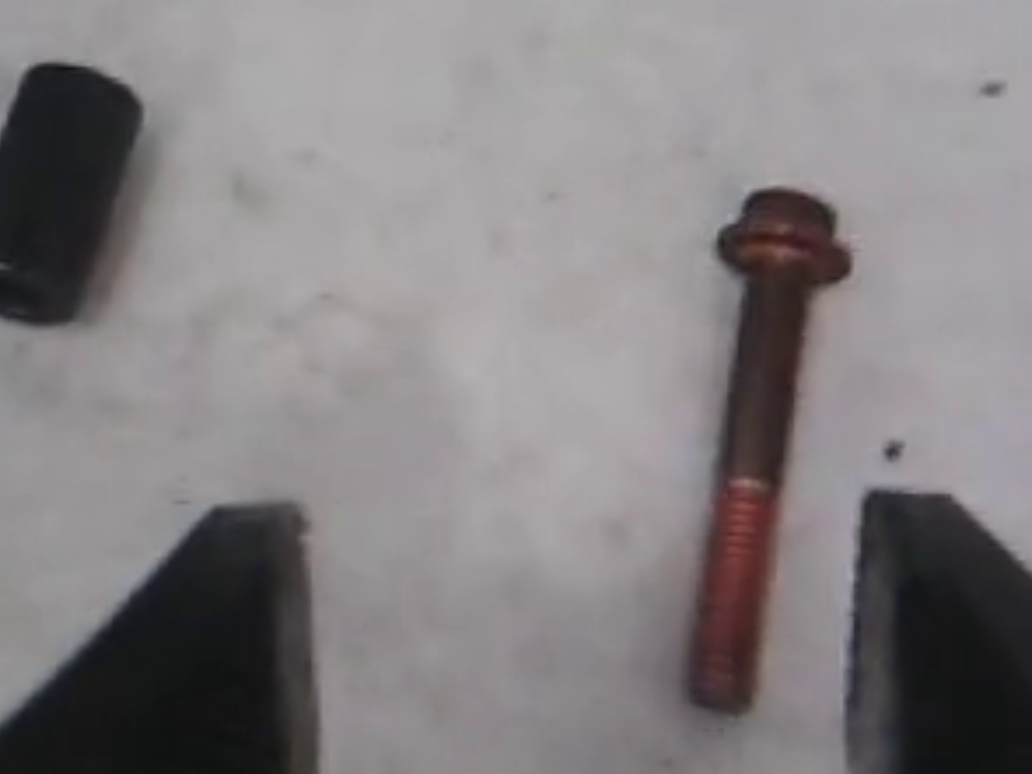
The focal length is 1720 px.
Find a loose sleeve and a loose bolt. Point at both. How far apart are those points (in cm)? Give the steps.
Loose sleeve: pixel (43, 190), depth ≈ 23.6 cm
Loose bolt: pixel (753, 453), depth ≈ 24.7 cm
Difference in the image plane ≈ 10.5 cm
Depth difference = 24.7 - 23.6 = 1.1 cm
Total distance = sqrt(difference in the image plane^2 + depth difference^2) = sqrt(10.5^2 + 1.1^2) = 10.6 cm
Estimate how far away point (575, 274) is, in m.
0.266
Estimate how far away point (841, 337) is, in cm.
27.1
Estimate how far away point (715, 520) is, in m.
0.244
